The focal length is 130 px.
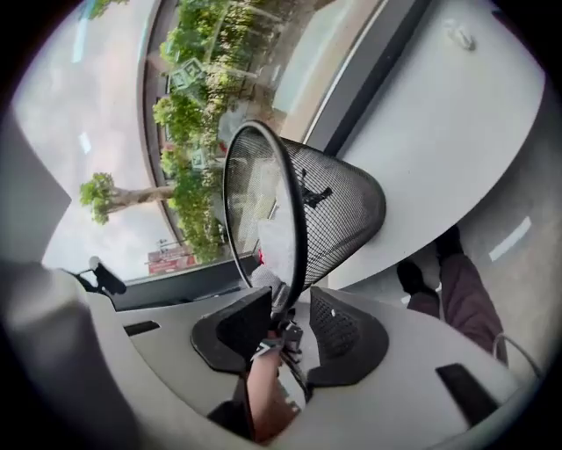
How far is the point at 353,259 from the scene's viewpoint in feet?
1.02

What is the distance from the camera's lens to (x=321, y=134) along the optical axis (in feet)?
0.89

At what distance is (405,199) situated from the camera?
198 mm

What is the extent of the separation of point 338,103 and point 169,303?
3.135 ft

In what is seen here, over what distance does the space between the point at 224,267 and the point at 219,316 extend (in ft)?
2.32

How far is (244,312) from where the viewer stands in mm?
69

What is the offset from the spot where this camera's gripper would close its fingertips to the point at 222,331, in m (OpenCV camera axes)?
(-0.024, 0.004, -0.053)

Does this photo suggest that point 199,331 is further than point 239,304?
No

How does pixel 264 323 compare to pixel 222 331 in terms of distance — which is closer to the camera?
pixel 222 331

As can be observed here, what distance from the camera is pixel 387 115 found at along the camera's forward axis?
0.18m

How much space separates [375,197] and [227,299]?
0.26m

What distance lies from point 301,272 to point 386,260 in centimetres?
25.9

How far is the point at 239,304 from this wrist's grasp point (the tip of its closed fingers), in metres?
0.04

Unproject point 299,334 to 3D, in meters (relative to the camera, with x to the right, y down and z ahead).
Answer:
(0.037, 0.264, 0.257)

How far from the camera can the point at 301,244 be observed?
0.304 ft

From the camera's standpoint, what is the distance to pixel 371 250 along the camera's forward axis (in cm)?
26.8

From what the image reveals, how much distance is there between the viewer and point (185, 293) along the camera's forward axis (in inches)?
20.62

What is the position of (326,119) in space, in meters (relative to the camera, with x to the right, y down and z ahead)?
(0.099, -0.237, 0.252)

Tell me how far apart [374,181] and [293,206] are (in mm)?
226

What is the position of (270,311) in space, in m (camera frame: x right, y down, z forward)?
(-0.011, 0.072, 0.095)

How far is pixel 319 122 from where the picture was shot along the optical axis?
0.27 m

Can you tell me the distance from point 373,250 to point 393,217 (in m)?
0.09
